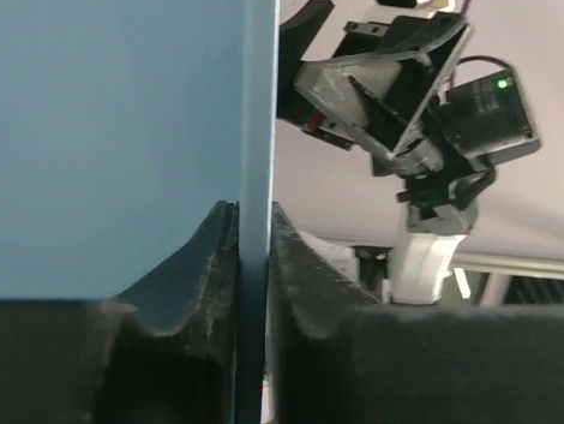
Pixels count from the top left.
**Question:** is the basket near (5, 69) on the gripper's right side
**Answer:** No.

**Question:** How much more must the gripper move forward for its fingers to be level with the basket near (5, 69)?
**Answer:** Approx. 6.2 cm.

